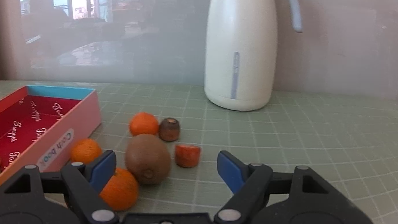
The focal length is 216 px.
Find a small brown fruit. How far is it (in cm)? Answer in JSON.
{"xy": [170, 128], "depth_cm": 27.6}
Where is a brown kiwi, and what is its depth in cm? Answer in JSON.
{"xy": [148, 159], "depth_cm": 19.7}
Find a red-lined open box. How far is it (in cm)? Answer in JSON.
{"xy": [80, 118], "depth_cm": 26.8}
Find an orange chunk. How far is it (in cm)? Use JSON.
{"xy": [187, 155], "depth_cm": 23.0}
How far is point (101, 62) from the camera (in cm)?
52.0
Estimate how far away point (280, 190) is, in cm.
8.0
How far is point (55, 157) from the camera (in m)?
0.216
